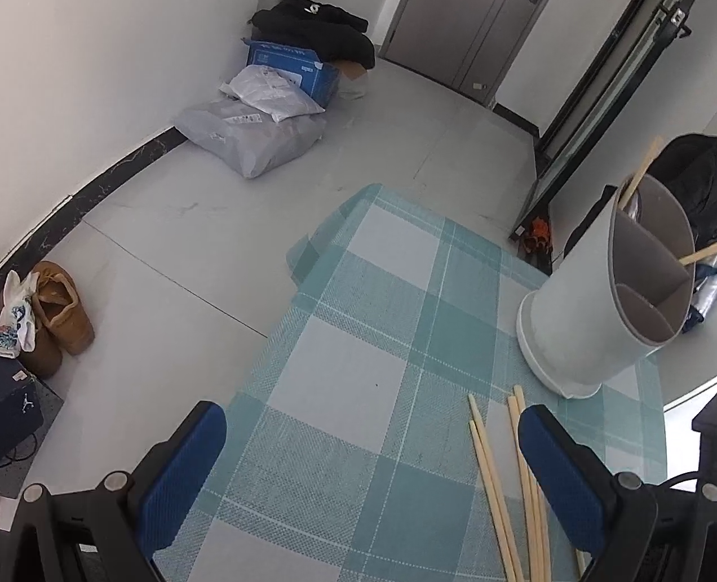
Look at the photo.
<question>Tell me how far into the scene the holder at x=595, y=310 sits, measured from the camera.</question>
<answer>Around 200 mm.</answer>
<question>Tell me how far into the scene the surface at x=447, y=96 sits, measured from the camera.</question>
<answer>Around 1935 mm.</answer>
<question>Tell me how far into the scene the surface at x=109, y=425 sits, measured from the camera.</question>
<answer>Around 473 mm.</answer>
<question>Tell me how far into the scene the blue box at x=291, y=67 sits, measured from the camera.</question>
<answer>Around 1003 mm.</answer>
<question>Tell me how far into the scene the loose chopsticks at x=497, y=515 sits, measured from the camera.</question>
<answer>Around 181 mm.</answer>
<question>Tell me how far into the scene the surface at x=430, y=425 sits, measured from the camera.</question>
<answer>Around 213 mm.</answer>
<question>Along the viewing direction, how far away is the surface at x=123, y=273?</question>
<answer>Around 651 mm.</answer>
